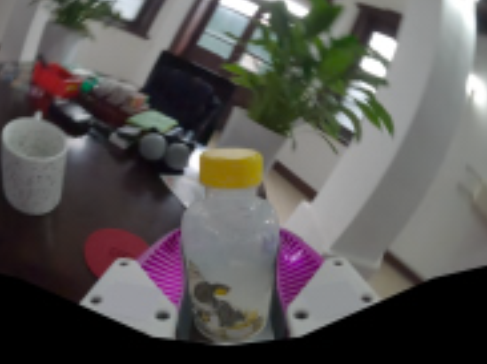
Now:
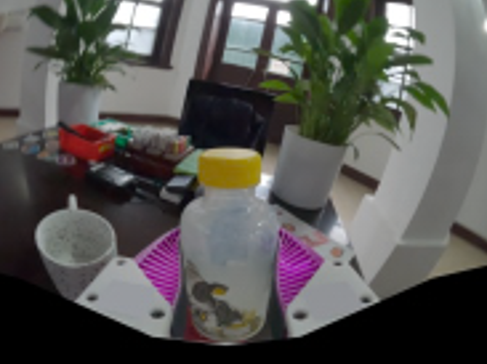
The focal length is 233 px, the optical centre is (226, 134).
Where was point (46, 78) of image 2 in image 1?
[33, 17]
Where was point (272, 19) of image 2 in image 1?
[258, 17]
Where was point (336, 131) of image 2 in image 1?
[280, 122]
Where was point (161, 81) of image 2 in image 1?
[134, 47]
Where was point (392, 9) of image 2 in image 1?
[377, 38]
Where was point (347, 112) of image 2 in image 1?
[294, 108]
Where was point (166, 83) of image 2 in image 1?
[138, 51]
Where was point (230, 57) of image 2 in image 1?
[207, 41]
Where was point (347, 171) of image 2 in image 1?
[291, 178]
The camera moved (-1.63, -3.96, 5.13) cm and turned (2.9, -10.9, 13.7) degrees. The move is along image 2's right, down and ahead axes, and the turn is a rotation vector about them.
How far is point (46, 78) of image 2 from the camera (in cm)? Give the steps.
Match in image 1: (33, 17)
Lens distortion: too large to triangulate
Depth ≈ 104.1 cm
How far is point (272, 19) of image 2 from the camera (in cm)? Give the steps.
Match in image 1: (258, 17)
Lens distortion: too large to triangulate
Depth ≈ 323.9 cm
